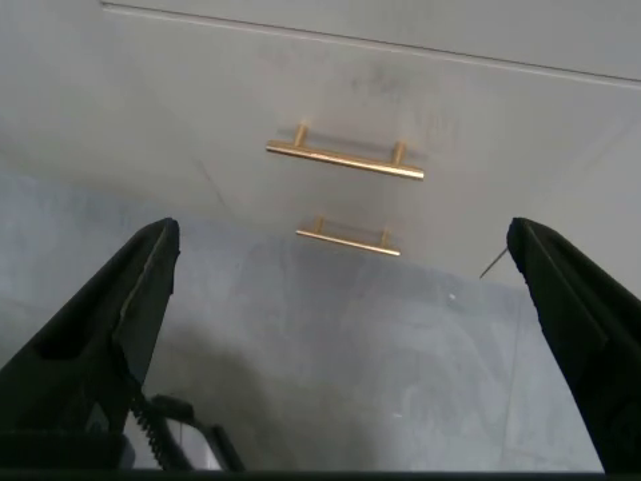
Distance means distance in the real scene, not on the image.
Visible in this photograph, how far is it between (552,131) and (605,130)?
0.038 meters

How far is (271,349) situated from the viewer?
0.778 metres

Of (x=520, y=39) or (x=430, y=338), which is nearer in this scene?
(x=520, y=39)

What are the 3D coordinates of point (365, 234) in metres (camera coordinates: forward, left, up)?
(0.665, -0.067, 0.009)

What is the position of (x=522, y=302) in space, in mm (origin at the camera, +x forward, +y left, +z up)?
(797, -368, -114)

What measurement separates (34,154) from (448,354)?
2.556 ft

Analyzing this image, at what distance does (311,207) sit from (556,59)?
371mm

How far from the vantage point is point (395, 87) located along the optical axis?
1.186 feet

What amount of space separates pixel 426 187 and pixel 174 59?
0.958 ft

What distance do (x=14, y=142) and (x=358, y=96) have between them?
1.978ft

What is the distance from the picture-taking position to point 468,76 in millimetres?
334

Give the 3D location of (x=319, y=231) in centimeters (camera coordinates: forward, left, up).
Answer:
(69.2, 0.2, 1.3)

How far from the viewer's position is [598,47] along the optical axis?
0.942ft

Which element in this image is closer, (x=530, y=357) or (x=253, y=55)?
(x=253, y=55)

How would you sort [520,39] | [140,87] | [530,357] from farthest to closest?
[530,357] > [140,87] > [520,39]

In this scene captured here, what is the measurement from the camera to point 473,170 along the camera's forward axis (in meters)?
0.444

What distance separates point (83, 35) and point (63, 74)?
0.304ft

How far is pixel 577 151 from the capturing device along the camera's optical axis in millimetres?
382

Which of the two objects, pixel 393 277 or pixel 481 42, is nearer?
pixel 481 42

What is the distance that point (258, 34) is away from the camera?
1.120 ft

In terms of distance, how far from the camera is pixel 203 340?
78.4 centimetres

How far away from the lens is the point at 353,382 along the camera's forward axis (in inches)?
29.96

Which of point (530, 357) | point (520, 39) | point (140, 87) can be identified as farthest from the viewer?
point (530, 357)
